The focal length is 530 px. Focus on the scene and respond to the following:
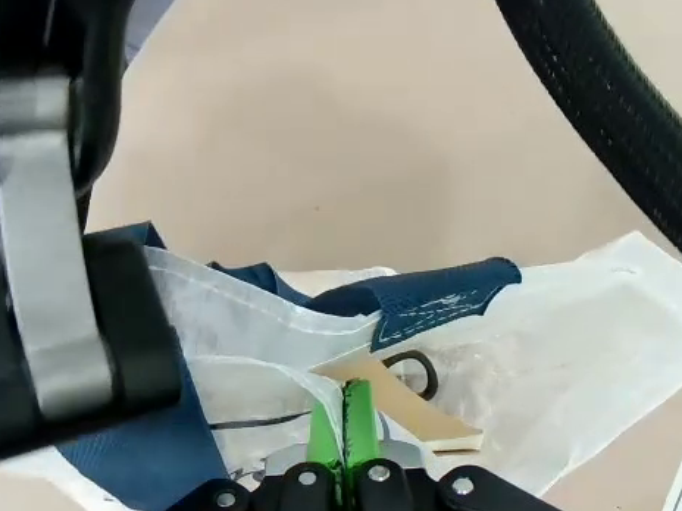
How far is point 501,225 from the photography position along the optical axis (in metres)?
0.417

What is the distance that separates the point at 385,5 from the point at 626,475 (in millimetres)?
471

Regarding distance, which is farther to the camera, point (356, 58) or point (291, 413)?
point (356, 58)

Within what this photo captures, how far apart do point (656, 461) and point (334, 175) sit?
1.229ft

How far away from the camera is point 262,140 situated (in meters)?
0.423

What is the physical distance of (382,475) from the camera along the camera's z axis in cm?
10.5

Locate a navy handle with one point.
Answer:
(440, 292)

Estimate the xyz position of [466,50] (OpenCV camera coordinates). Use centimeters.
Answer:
(11.2, -18.6, 44.7)

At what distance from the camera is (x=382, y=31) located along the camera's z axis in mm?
447

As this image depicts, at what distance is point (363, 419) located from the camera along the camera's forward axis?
129 millimetres

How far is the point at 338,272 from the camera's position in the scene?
1.324 ft

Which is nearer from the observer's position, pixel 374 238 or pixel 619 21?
pixel 374 238

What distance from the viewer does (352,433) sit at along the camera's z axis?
0.409 feet

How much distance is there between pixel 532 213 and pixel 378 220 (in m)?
0.130

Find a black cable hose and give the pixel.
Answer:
[623, 138]

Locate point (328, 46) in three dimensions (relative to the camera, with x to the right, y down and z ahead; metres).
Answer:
(-0.012, -0.183, 0.441)

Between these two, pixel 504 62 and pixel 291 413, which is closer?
pixel 291 413

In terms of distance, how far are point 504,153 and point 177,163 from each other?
27.2cm

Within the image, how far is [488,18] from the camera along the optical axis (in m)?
0.456
